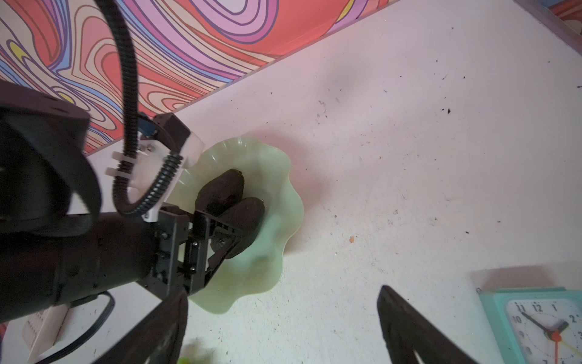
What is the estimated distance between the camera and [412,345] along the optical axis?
0.07 meters

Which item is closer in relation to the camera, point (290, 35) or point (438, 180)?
point (438, 180)

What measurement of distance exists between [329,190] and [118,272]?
0.25 m

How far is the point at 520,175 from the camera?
227 mm

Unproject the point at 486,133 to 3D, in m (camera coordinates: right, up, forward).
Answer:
(0.257, 0.055, 0.254)

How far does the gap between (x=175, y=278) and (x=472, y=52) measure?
466 millimetres

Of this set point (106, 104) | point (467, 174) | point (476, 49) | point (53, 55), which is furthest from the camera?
point (106, 104)

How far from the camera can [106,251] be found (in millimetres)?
150

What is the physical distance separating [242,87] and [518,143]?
1.527 ft

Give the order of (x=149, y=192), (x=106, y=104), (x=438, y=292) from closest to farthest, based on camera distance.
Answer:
(x=149, y=192), (x=438, y=292), (x=106, y=104)

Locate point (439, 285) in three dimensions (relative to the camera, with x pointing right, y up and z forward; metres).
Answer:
(0.171, -0.106, 0.218)

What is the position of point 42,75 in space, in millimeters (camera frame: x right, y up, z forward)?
(-544, 226, 465)

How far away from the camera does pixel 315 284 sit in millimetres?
264

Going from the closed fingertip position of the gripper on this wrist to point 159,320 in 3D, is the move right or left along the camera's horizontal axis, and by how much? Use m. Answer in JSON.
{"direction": "left", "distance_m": 0.042}

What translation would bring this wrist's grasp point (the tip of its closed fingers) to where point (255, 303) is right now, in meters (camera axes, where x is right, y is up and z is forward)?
(-0.035, -0.109, 0.189)

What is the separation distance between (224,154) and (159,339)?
0.942 ft

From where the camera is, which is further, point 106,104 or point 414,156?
point 106,104

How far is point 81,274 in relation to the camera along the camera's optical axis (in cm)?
13.7

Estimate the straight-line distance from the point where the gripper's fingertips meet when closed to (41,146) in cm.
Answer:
13.3

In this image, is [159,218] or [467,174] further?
[467,174]

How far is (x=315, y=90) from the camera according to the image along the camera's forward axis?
0.39m

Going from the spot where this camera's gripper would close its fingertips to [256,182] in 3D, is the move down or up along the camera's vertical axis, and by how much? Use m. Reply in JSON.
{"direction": "up", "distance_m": 0.047}

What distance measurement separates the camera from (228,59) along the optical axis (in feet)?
1.59

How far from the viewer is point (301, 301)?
263 mm

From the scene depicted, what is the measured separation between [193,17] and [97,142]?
0.51m

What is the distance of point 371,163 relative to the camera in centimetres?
29.4

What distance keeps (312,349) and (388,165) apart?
240 millimetres
